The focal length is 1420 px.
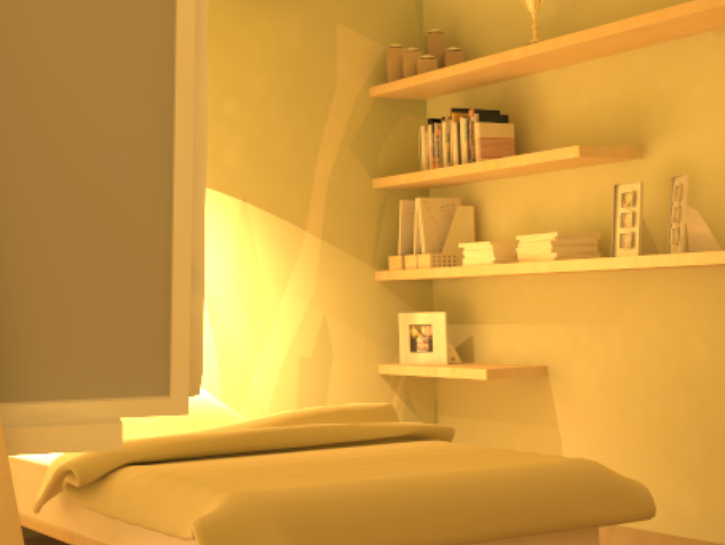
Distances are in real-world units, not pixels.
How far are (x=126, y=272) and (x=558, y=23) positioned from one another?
14.1 ft

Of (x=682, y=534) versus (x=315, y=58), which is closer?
(x=682, y=534)

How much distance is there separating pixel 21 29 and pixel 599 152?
12.6 ft

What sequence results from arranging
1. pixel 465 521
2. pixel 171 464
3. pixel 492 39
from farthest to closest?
pixel 492 39, pixel 171 464, pixel 465 521

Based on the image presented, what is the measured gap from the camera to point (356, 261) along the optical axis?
611 centimetres

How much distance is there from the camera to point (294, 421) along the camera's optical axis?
14.7 feet

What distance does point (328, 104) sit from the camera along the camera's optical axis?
6.06m

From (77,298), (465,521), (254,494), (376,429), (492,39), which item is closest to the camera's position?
(77,298)

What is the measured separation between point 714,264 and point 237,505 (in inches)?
81.3

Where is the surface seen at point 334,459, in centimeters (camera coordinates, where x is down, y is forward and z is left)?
(50, 386, 8)

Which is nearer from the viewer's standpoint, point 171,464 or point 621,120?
point 171,464

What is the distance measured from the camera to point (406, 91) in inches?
239

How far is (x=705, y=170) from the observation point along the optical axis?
496cm

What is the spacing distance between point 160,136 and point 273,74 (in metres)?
4.46

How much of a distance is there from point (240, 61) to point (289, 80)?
24 cm

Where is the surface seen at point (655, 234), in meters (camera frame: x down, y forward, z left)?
(-0.14, 5.17, -1.04)

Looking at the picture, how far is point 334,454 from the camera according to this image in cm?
398

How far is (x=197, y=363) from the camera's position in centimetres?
159

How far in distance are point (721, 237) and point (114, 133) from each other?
3718mm

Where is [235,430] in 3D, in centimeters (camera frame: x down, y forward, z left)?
(45, 403, 36)

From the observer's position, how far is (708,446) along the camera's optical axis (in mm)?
4986

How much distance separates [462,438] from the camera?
616cm

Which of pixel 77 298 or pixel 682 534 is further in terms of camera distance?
pixel 682 534
